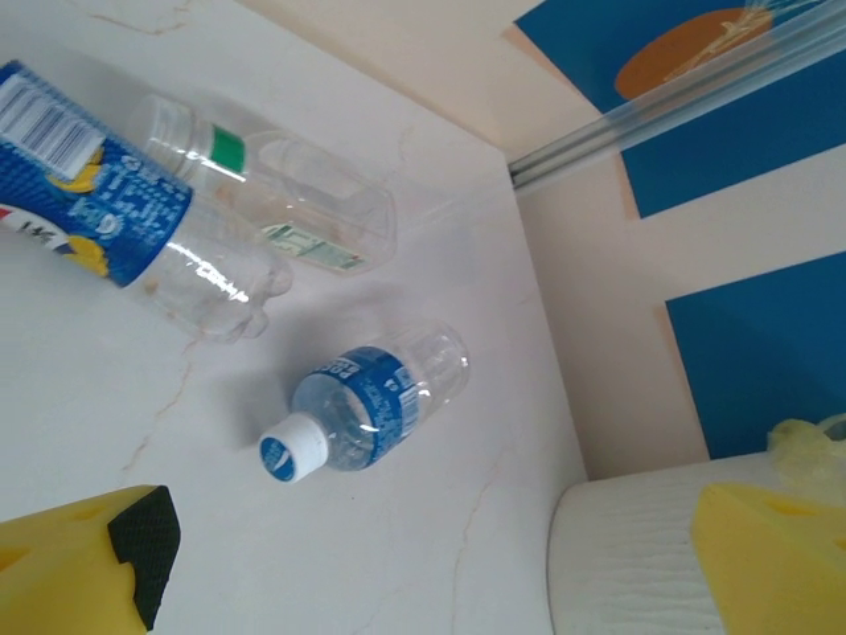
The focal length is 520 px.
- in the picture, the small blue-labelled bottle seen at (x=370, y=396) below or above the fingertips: above
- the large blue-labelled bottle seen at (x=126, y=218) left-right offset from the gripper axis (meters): left: 0.12
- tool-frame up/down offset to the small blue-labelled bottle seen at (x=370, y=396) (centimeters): down: 9
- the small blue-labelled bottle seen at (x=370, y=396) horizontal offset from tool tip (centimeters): left: 3
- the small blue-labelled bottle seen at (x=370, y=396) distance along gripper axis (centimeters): 17
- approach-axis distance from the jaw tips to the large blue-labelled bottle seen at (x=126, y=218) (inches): 5
